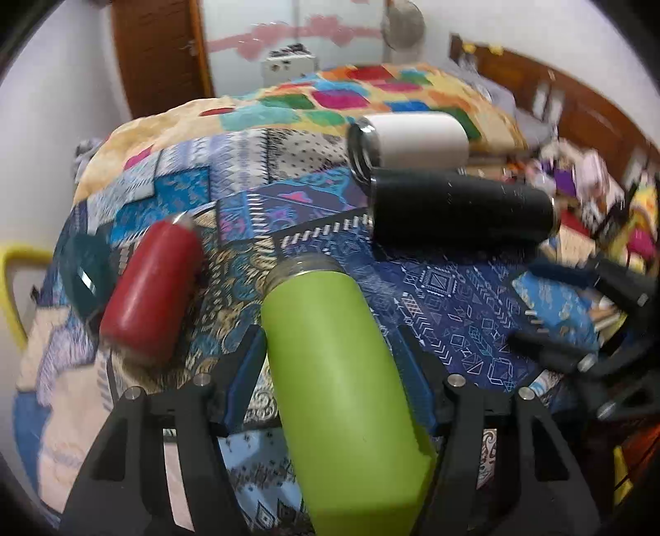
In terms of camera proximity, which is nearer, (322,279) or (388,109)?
(322,279)

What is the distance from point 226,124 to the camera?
0.45 metres

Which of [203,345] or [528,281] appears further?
[528,281]

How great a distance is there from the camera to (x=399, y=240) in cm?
20.9

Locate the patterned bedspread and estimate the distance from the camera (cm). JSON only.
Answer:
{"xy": [453, 330], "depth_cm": 16.3}

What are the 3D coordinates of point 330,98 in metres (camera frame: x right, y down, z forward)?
(0.000, -0.483, 0.618)

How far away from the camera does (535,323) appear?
160 millimetres

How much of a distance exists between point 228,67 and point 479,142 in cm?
180.7

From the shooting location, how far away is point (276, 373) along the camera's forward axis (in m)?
0.10

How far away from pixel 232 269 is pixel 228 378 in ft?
0.49

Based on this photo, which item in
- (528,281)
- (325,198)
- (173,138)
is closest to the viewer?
(528,281)

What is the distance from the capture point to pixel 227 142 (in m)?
0.42

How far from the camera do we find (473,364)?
5.63 inches

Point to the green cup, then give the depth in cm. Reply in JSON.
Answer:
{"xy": [330, 351], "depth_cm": 9.1}

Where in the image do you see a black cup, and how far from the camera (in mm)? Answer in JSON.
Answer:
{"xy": [461, 210], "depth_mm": 179}

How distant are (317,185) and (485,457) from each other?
1.012 feet

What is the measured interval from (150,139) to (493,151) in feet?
3.44

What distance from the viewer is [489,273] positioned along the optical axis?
7.73 inches

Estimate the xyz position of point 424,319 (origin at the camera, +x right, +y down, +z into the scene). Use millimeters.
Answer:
(67, 39, 170)

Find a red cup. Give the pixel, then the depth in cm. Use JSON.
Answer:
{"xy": [152, 288], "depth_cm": 14.0}

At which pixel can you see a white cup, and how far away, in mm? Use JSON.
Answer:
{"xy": [412, 139], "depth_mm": 229}

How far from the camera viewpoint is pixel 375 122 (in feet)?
0.73
